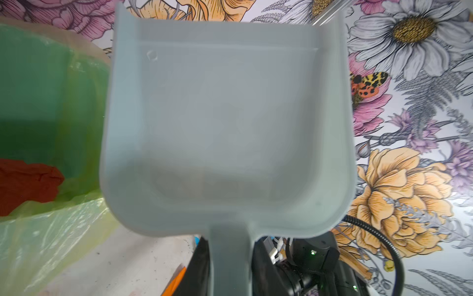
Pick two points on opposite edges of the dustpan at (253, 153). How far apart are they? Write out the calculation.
Actual span ≈ 11.6 cm
Edge pixels: (102, 148), (354, 157)
Apparent span = √((354 - 102)² + (157 - 148)²) = 252 px
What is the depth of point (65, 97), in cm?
27.4
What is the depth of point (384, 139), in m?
0.563
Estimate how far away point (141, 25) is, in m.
0.095
